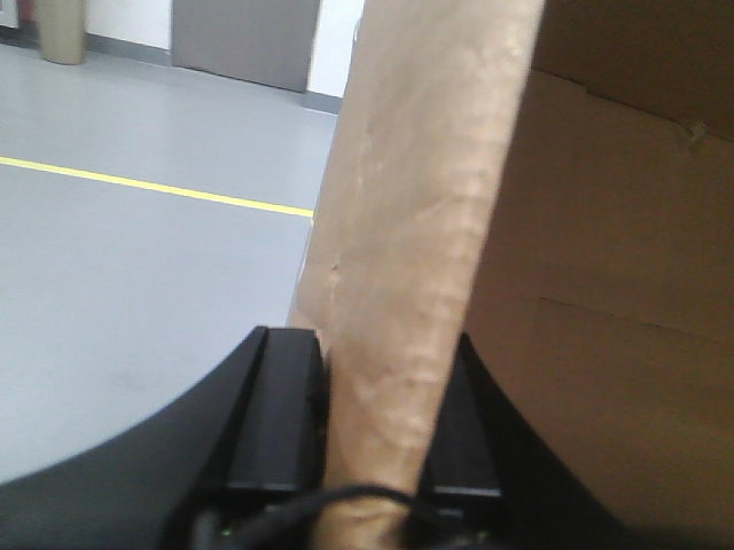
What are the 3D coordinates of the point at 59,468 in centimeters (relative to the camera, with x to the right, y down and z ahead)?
(-3.4, 2.6, 6.7)

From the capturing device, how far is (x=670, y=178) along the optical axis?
352 mm

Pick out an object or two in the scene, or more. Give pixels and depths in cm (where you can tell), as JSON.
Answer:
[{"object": "grey floor", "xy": [116, 288], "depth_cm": 156.7}, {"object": "cardboard box", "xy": [619, 288], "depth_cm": 35.3}, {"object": "grey door", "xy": [242, 39]}, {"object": "beige round container", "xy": [61, 28]}]

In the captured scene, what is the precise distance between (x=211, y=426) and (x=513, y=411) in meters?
0.05

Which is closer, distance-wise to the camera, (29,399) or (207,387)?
(207,387)

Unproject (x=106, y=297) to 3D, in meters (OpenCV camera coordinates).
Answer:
(-0.658, 0.126, 1.521)

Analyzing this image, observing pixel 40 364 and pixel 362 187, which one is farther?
pixel 40 364

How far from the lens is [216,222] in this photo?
2118 mm

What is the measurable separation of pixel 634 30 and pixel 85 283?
1.59m

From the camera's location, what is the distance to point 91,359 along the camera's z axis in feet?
4.78

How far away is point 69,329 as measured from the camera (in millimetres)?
1454

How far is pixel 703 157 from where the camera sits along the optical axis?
14.00 inches

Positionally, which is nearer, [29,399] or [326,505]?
[326,505]

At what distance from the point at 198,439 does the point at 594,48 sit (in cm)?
28.9

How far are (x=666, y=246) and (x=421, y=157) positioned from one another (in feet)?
1.04

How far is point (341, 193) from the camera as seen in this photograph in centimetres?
17.1

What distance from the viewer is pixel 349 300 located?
11.9 cm

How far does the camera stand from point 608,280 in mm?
351
